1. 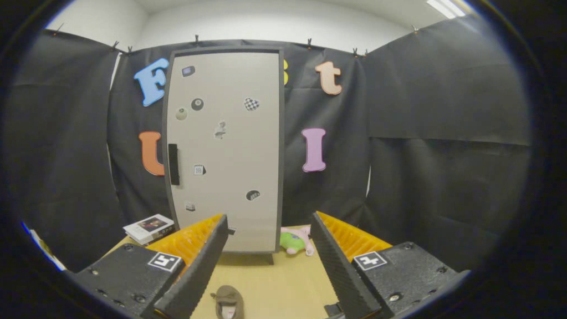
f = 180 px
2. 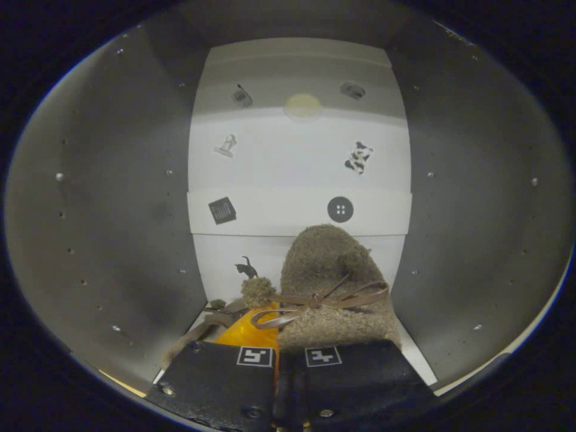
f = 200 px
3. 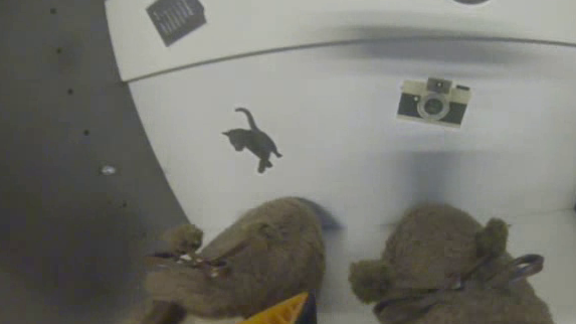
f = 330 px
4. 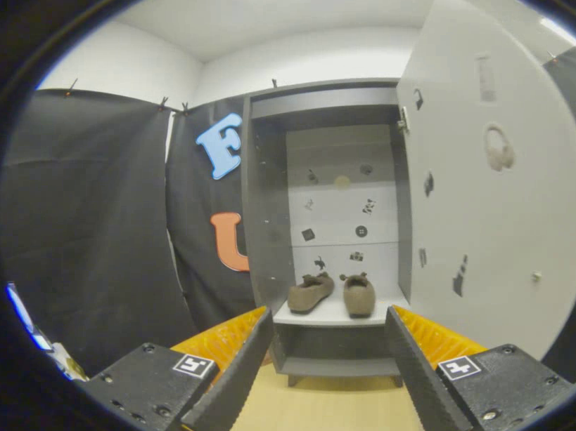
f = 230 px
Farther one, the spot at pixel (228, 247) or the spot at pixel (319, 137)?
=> The spot at pixel (228, 247).
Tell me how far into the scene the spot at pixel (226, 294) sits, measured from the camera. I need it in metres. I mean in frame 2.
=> 0.318 m.
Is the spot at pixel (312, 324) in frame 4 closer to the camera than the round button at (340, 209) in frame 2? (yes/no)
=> No.
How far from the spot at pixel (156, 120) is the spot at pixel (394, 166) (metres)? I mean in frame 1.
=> 1.632 m.
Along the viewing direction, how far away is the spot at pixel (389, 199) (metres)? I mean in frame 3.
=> 0.237 m.
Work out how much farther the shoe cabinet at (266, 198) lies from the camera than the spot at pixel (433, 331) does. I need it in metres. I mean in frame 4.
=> 0.552 m.
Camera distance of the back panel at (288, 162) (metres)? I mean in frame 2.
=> 0.271 m.
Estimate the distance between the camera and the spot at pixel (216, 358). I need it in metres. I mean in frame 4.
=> 0.088 m.
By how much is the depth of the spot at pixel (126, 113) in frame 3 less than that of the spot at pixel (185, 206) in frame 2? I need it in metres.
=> 0.053 m.
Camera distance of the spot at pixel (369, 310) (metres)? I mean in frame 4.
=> 0.498 m.
